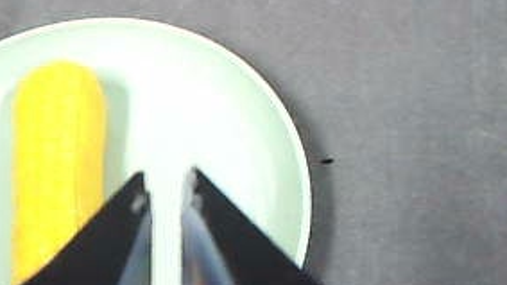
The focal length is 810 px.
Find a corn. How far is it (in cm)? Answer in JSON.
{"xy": [60, 104], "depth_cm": 34.7}
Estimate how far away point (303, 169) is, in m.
0.324
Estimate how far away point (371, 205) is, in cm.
33.8
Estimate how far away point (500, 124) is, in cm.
35.2
